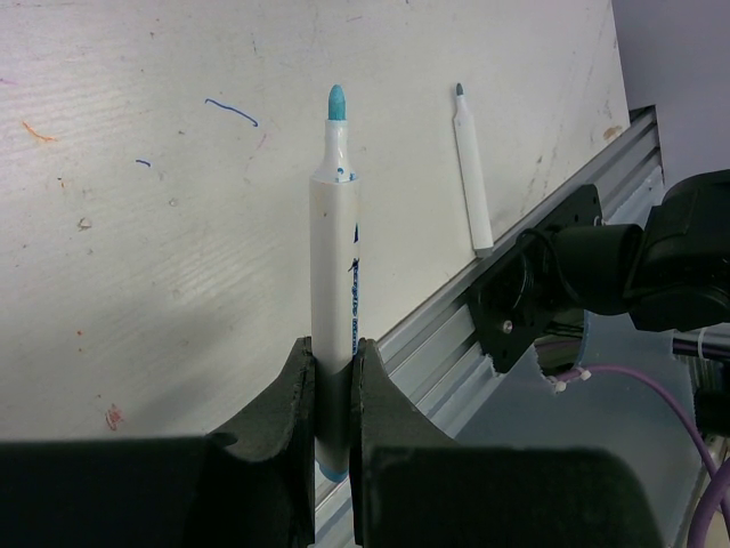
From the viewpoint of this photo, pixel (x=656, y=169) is 51.8 centimetres away.
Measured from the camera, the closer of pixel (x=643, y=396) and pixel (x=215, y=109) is pixel (x=215, y=109).
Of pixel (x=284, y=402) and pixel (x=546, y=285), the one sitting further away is pixel (x=546, y=285).
